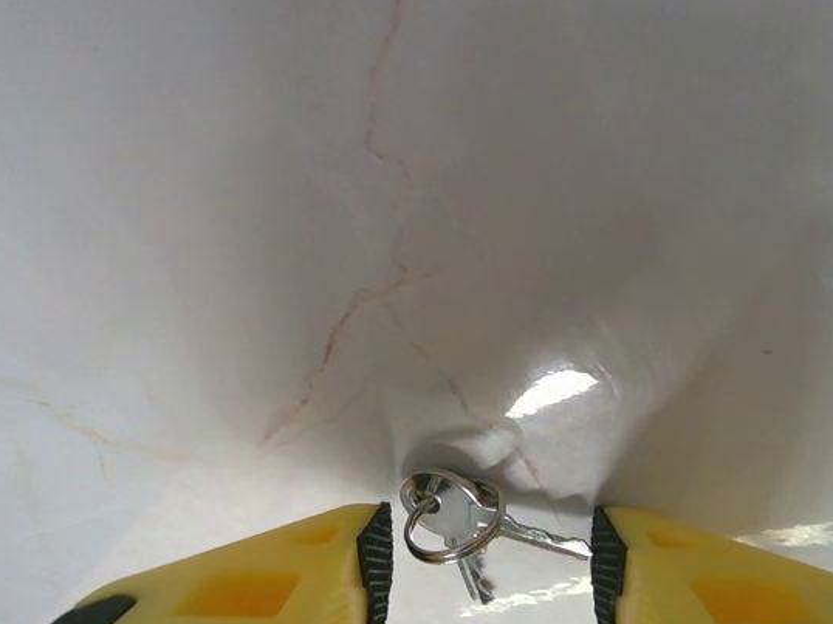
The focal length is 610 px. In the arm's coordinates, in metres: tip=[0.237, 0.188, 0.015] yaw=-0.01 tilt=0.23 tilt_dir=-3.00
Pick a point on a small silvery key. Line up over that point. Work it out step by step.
Small silvery key: pixel (462, 510)
Going straight down, the gripper lands at: (497, 522)
Offset right in the image ≈ -0.005 m
Offset up in the image ≈ 0.001 m
Image right, in the arm's axes = (cos(yaw), sin(yaw)) = (cos(-0.01), sin(-0.01)) = (1.000, -0.010)
Image up, in the arm's axes = (-sin(yaw), cos(yaw)) = (0.010, 1.000)
Move = offset right × image right + offset up × image up = -0.005 × (1.000, -0.010) + 0.001 × (0.010, 1.000) = (-0.005, 0.001) m
Target = tip + move = (0.237, 0.188) + (-0.005, 0.001) = (0.232, 0.189) m
Distance to move = √((-0.005)² + 0.001²) = 0.005 m
Already lined up (within 0.02 m)? 0.005 < 0.02, so yes
